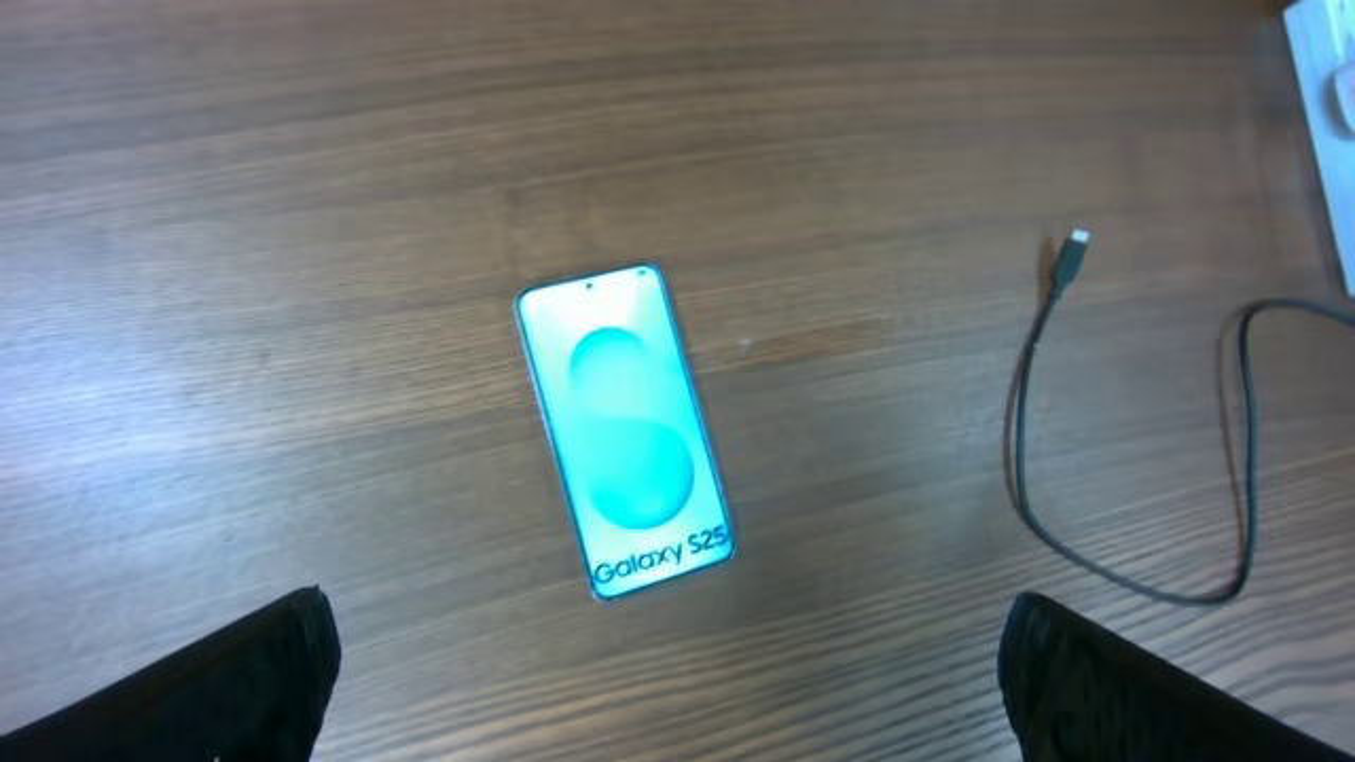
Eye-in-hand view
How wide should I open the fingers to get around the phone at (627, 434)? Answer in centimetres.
7.1 centimetres.
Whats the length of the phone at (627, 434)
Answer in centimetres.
14.3 centimetres.
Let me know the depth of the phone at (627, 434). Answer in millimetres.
317 millimetres.
